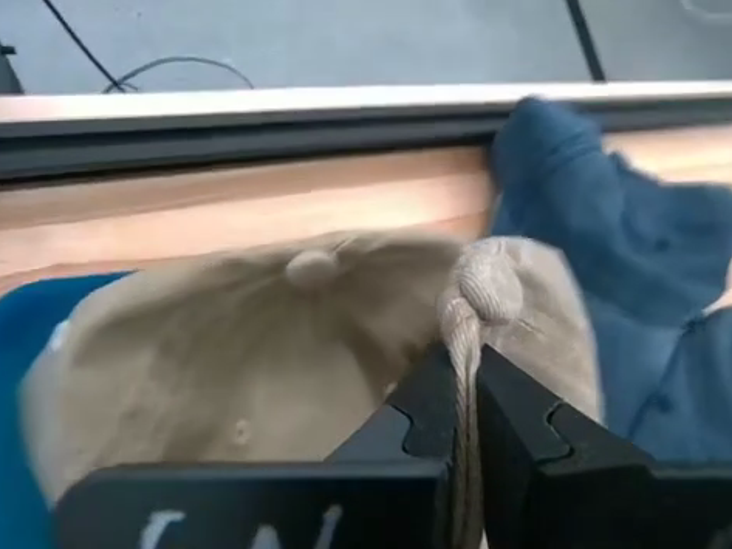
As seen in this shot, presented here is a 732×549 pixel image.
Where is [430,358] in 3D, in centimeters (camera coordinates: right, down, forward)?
(1.2, 1.6, 9.4)

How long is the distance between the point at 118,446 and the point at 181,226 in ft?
0.37

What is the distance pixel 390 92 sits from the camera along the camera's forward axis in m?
0.28

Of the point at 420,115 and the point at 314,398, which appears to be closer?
the point at 314,398

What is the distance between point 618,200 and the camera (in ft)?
0.84

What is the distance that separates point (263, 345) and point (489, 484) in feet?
0.38

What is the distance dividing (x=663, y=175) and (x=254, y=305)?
0.33m

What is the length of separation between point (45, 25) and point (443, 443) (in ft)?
4.25

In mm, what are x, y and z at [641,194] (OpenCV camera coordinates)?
(186, -55, 322)

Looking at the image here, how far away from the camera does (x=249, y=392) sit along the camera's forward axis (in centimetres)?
17.9

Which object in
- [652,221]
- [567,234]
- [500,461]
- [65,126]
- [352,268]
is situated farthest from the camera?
[652,221]

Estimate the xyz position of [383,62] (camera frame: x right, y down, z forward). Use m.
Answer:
(0.047, -0.558, 1.323)

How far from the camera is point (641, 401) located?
0.24 meters

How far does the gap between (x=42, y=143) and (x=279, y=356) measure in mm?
130

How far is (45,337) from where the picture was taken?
0.512 feet

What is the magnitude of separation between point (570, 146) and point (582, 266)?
6.4 cm

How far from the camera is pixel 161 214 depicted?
0.765ft

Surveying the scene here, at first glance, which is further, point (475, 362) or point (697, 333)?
point (697, 333)

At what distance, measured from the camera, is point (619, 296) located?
249 mm

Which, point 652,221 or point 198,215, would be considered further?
point 652,221

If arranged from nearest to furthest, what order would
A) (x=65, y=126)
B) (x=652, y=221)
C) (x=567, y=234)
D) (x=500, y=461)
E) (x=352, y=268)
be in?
(x=500, y=461) → (x=352, y=268) → (x=65, y=126) → (x=567, y=234) → (x=652, y=221)

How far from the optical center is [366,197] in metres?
0.27

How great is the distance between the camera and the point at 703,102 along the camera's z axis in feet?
1.26
